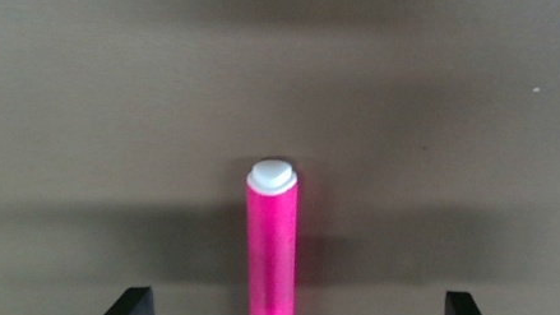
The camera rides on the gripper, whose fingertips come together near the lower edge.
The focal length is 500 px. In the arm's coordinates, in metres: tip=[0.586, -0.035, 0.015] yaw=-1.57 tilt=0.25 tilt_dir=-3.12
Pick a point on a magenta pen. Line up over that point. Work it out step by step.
Magenta pen: pixel (271, 292)
Spot straight below the gripper: (305, 269)
Error right in the image ≈ -0.012 m
Error up in the image ≈ -0.002 m
Image right, in the arm's axes = (cos(yaw), sin(yaw)) = (cos(-1.57), sin(-1.57)) = (0.001, -1.000)
Image up, in the arm's axes = (-sin(yaw), cos(yaw)) = (1.000, 0.001)
Move = error right · image right + error up · image up = -0.012 · (0.001, -1.000) + (-0.002) · (1.000, 0.001) = (-0.002, 0.012) m
Goal = tip + move = (0.586, -0.035) + (-0.002, 0.012) = (0.584, -0.023) m
Length of the move = √((-0.002)² + 0.012²) = 0.012 m
Lined up before the move (within 0.02 m)? 0.012 < 0.02, so yes
